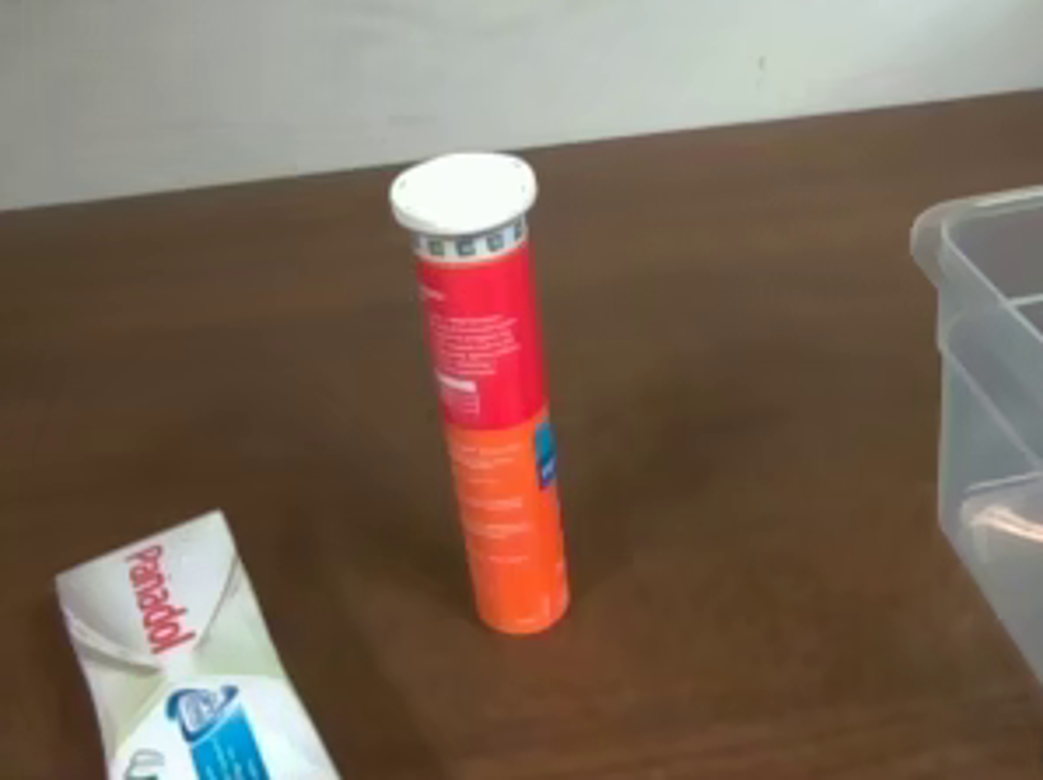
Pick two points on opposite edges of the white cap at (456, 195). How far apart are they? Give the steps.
Physical span ≈ 3.4 cm
Edges: (390, 195), (533, 195)
Span in the image = 533 − 390 = 143 px
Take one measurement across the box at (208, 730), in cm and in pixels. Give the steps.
Physical span ≈ 4.4 cm
Edges: (110, 770), (295, 696)
Span in the image = √((295 − 110)² + (770 − 696)²) = 199 px
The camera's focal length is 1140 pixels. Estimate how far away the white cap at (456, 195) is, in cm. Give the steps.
Distance = focal length × physical span / span in the image = 1140 × 3.4 / 143 = 27.1 cm
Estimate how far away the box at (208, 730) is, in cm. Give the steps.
Distance = focal length × physical span / span in the image = 1140 × 4.4 / 199 = 25.2 cm
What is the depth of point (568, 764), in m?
0.288
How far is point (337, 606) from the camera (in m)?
0.344
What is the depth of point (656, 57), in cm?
61.8
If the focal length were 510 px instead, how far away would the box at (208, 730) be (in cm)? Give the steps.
Distance = focal length × physical span / span in the image = 510 × 4.4 / 199 = 11.3 cm
